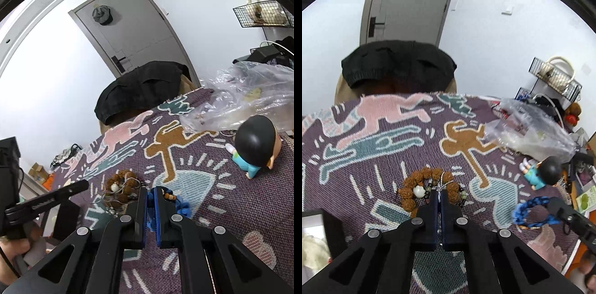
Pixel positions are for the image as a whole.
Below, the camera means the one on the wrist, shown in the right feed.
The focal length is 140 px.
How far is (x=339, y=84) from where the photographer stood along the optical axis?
36.3 cm

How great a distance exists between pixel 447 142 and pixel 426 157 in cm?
6.2

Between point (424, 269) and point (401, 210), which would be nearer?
point (424, 269)

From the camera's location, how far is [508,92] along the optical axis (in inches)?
32.68

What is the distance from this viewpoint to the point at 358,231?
13.5 cm

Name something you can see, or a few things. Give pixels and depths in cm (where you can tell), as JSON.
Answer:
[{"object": "thin silver necklace chain", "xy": [440, 183]}, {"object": "purple patterned cloth", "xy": [368, 158], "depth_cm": 22.1}, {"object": "black garment", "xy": [398, 62], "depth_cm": 44.1}, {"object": "brown seed-bead bracelet", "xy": [412, 192]}, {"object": "open black jewelry box", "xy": [304, 240]}]

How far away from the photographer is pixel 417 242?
2.45 inches

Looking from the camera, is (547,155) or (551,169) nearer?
(551,169)

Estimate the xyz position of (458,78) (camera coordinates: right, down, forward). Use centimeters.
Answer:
(9.7, -66.1, 123.0)

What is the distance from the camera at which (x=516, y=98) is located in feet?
2.088

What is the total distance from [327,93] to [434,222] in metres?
1.712

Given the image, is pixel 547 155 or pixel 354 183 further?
pixel 547 155

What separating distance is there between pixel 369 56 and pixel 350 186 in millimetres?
469

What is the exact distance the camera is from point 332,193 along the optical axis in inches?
6.10

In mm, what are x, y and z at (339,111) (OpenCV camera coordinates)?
(-273, -98, 263)

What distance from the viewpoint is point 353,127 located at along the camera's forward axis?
0.855 ft

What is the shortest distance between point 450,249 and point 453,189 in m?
0.139

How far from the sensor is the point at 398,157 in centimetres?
24.0
